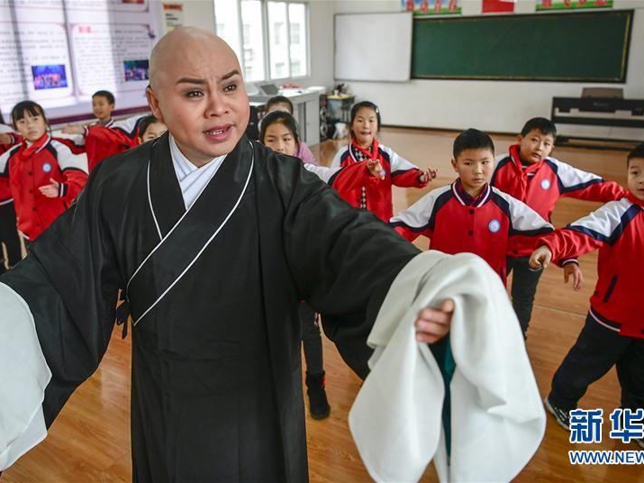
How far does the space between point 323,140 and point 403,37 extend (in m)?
2.38

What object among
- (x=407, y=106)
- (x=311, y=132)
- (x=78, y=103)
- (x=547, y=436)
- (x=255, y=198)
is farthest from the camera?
(x=407, y=106)

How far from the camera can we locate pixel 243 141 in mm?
1166

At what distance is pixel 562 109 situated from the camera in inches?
332

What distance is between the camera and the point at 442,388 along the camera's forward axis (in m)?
0.71

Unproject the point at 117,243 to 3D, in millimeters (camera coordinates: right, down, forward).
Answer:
(-426, 5, 1148)

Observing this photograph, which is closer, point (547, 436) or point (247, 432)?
point (247, 432)

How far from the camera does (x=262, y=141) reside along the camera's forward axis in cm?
248

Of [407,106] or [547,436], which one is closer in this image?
[547,436]

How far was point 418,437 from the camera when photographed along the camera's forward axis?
0.71 metres

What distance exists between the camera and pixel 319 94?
842 cm

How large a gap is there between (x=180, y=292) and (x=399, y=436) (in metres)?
0.57

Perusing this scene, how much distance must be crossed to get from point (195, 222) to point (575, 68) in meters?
8.94

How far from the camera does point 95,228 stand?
115 centimetres

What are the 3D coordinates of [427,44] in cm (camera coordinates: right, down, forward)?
(181, -340, 968)

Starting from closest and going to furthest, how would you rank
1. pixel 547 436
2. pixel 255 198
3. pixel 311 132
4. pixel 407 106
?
pixel 255 198 < pixel 547 436 < pixel 311 132 < pixel 407 106

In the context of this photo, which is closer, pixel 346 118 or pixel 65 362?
pixel 65 362

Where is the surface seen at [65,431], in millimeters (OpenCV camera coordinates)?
(-1054, 778, 2257)

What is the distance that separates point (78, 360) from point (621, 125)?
8.59 meters

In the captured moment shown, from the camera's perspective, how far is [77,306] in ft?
3.75

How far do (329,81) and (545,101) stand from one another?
12.9 ft

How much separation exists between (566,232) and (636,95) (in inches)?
302

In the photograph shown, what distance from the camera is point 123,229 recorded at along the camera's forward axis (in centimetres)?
113
